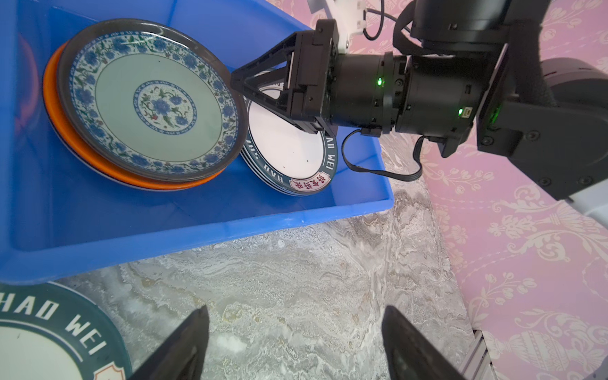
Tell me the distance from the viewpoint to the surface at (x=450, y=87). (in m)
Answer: 0.165 metres.
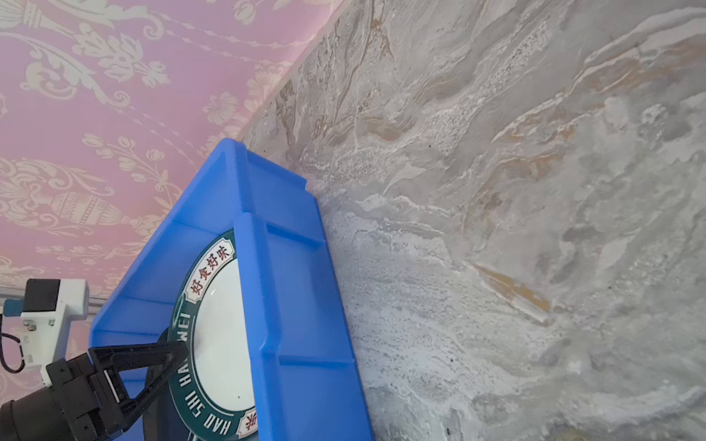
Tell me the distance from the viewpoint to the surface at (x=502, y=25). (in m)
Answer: 0.274 metres.
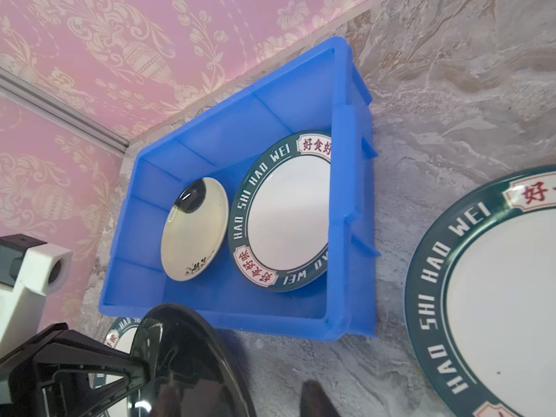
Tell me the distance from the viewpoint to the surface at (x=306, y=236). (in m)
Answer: 0.340 metres.
